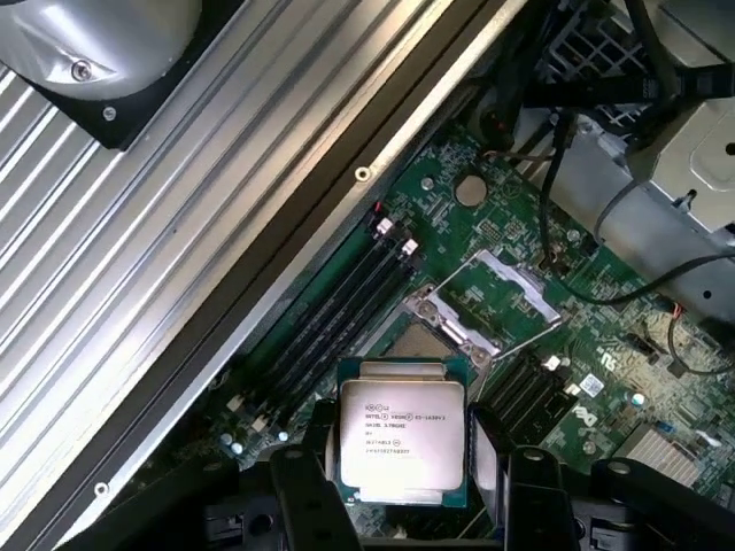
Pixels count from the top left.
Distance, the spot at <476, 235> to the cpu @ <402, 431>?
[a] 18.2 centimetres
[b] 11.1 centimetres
a
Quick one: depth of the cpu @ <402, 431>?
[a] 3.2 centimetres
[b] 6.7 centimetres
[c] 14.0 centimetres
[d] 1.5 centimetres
c
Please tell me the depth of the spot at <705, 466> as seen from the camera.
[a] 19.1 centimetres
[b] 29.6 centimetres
b
